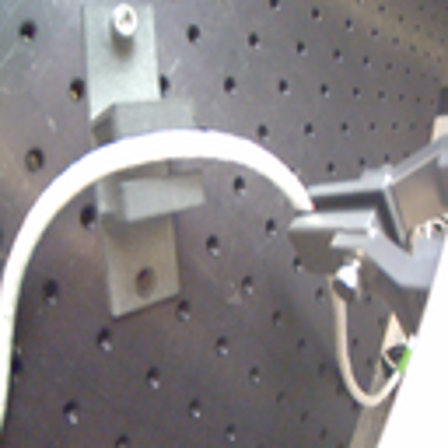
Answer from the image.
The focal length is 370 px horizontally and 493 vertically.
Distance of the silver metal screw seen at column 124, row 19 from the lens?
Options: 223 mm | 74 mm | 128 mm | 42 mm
128 mm
